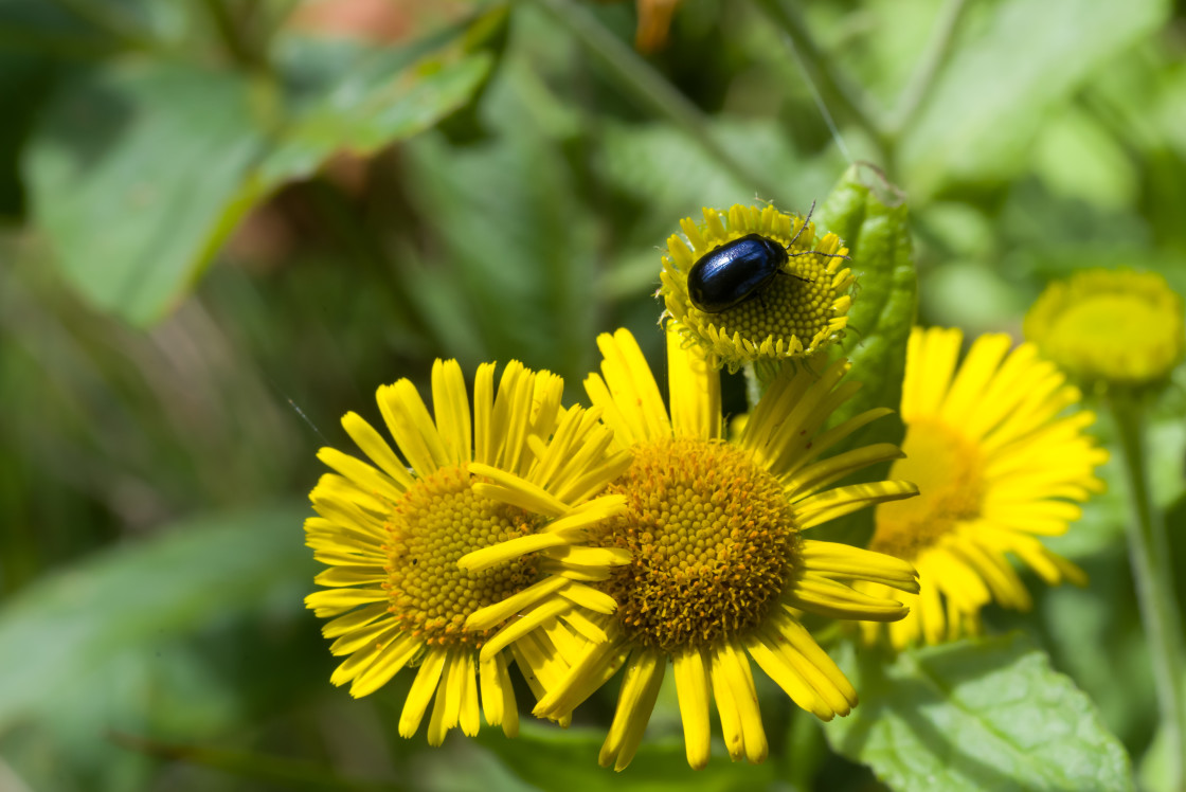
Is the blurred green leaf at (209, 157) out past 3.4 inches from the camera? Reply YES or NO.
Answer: YES
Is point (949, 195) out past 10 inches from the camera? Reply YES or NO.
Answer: NO
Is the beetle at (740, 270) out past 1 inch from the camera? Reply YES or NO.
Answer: YES
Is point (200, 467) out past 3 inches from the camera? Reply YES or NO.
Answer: YES
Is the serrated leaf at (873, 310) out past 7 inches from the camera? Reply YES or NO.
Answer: NO
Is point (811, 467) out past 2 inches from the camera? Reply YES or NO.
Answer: YES
